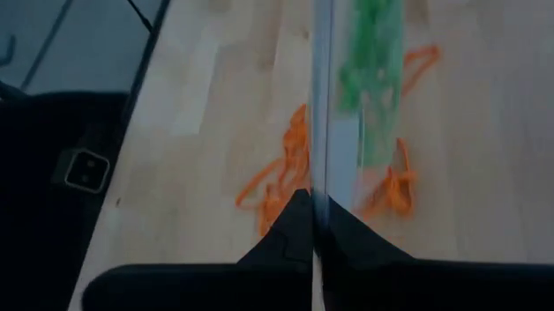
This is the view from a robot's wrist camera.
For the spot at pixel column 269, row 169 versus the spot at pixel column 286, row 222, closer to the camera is the spot at pixel column 286, row 222.
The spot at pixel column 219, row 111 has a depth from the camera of 13.6 inches.
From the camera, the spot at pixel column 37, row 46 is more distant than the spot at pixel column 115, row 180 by 70.0 inches.
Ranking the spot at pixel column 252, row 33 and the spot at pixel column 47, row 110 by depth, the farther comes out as the spot at pixel column 47, row 110.
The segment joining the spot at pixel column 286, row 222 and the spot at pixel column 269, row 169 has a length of 8.4 inches.
